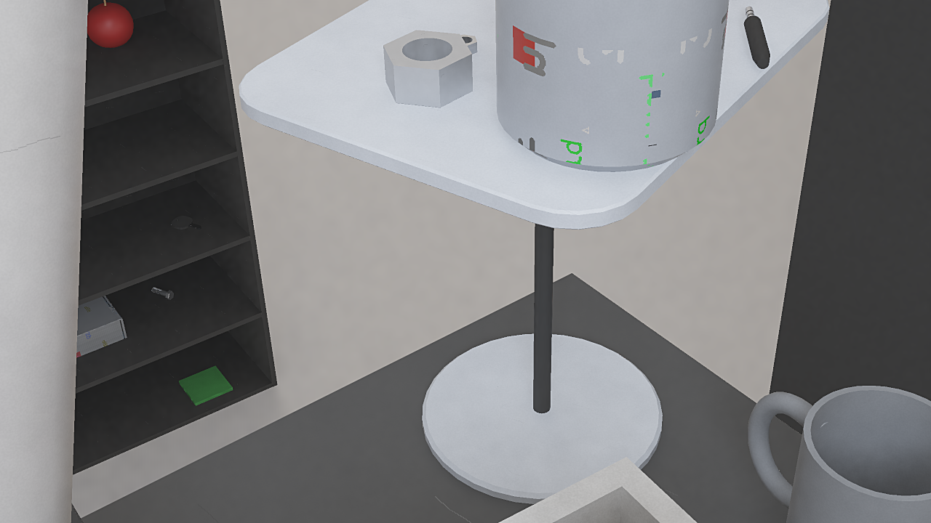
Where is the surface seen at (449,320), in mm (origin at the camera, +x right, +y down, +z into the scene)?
(-26, 97, 2077)

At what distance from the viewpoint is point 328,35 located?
0.560 metres

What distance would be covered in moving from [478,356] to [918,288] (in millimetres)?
348

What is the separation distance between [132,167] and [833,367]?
1028 mm

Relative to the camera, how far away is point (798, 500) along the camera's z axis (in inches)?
21.76

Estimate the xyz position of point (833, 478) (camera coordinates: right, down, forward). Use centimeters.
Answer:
(15.1, 8.9, 52.1)

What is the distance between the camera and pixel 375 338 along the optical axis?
2.046 metres

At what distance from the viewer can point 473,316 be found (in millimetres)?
2085

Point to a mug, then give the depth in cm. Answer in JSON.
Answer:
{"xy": [857, 449], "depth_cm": 58.5}

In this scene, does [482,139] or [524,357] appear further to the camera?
[524,357]

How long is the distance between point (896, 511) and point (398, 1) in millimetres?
310

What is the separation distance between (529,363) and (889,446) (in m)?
0.207

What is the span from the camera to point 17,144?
36.7 centimetres

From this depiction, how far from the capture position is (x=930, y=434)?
1.838 feet

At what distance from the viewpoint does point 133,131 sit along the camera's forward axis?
1758 mm

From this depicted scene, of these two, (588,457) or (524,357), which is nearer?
(588,457)

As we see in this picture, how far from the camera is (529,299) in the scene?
77.0cm

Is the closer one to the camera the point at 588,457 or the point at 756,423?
the point at 756,423
